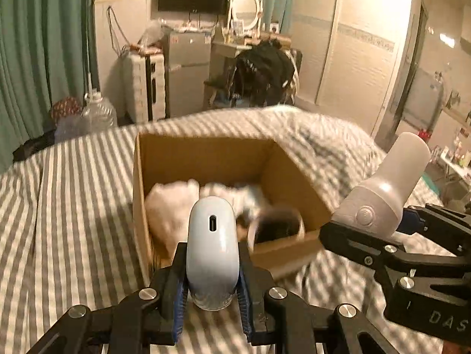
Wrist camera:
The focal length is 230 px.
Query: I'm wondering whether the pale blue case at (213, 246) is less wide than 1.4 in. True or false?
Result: True.
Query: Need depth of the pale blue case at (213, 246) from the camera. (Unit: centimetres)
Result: Around 8.9 cm.
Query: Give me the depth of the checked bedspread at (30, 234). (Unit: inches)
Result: Somewhere near 9.9 in.
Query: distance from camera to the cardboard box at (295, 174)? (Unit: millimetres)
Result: I'd estimate 320 mm.
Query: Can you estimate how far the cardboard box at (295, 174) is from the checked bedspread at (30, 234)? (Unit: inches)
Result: Best guess: 15.5 in.
